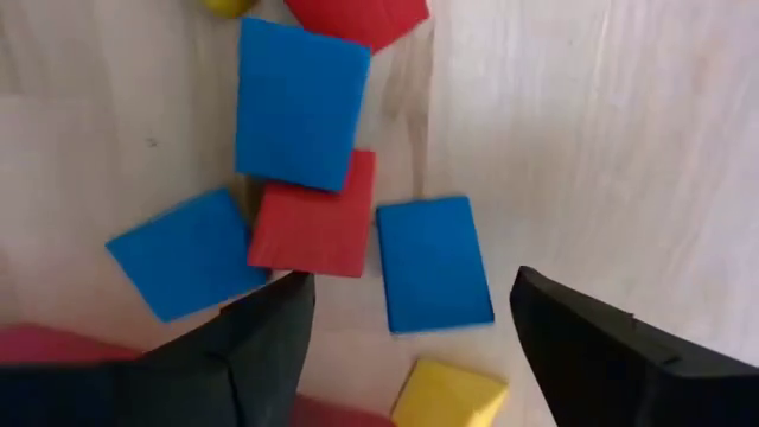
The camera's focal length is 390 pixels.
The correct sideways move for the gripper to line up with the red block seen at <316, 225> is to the left.
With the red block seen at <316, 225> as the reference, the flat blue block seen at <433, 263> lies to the right in the picture.
